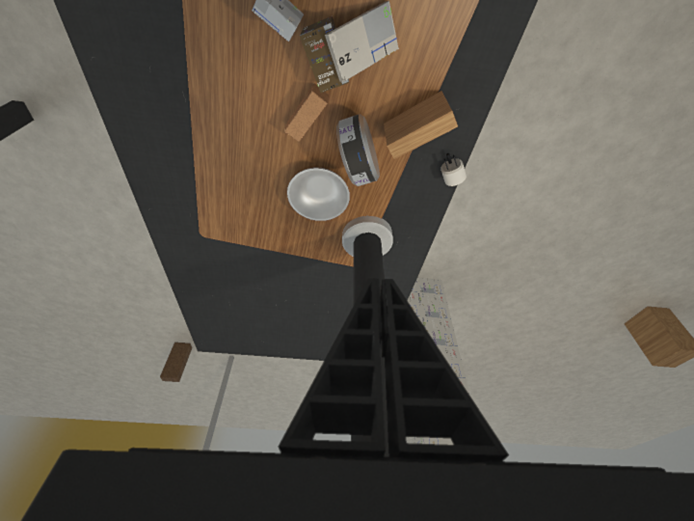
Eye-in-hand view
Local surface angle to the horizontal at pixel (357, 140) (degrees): 44 degrees
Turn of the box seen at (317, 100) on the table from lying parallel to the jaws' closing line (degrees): 51 degrees
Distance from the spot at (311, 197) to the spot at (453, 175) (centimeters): 22 cm
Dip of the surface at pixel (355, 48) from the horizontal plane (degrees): 33 degrees
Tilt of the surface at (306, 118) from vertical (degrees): 90 degrees
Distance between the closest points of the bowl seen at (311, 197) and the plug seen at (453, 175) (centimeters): 14 cm
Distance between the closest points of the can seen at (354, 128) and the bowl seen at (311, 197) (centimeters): 2 cm
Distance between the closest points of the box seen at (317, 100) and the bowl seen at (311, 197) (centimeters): 4 cm
